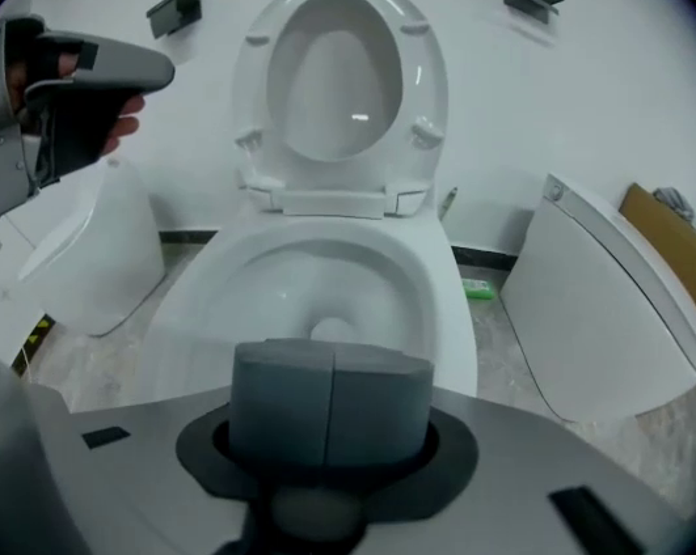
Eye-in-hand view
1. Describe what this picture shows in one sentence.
A white toilet with its seat raised stands against a white wall between other white fixtures, with grey gripper equipment in the foreground and at the upper left.
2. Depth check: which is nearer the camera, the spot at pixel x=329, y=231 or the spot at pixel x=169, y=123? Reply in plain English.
Should be the spot at pixel x=329, y=231.
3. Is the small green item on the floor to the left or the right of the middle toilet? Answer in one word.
Right
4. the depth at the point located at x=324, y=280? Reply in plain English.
0.402 metres or so.
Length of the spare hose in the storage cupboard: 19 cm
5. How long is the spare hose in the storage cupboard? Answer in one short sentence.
The spare hose is 19 cm long.
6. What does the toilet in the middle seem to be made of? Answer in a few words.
Glossy white ceramic
